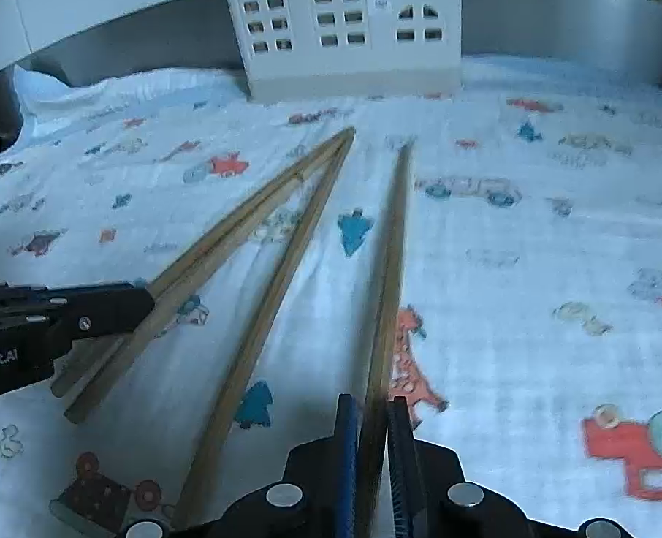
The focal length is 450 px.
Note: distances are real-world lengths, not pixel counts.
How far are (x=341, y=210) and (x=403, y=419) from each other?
135mm

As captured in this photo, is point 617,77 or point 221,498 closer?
point 221,498

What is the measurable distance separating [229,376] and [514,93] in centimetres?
31.9

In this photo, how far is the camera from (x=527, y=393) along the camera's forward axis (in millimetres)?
132

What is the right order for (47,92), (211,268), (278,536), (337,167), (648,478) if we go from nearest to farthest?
(278,536)
(648,478)
(211,268)
(337,167)
(47,92)

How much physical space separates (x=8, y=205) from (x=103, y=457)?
318 millimetres

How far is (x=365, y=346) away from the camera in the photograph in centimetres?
15.8

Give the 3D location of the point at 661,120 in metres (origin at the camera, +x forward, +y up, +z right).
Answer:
(0.280, 0.127, 0.265)

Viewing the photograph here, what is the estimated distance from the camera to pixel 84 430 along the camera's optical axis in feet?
0.478

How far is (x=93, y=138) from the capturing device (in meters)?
0.410

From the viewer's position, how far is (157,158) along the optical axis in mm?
327

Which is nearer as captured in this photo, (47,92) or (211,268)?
(211,268)

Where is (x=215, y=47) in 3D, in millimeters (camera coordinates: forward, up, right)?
(443, 245, -130)

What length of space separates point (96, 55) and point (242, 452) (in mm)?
539

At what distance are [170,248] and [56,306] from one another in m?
0.092

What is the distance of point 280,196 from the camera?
0.241 m

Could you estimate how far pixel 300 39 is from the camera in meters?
0.336

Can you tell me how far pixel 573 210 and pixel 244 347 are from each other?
169mm

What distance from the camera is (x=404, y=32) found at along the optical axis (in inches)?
12.57

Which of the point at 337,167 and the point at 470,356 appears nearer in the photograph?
the point at 470,356

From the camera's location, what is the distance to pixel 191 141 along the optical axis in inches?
13.42

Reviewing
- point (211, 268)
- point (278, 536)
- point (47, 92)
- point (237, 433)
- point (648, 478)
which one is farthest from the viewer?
point (47, 92)

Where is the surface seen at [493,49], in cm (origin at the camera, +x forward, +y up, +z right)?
(39.1, 22.2, 15.7)
